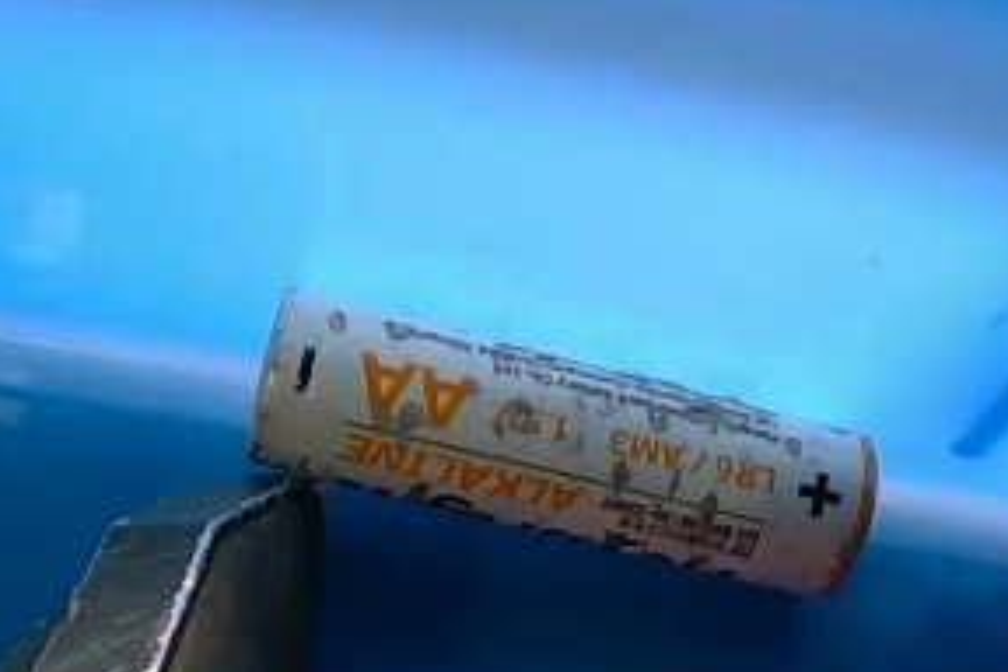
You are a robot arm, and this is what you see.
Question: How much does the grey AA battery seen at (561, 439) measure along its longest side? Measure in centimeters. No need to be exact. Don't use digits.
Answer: five centimetres

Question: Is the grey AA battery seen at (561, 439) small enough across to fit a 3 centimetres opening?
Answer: yes

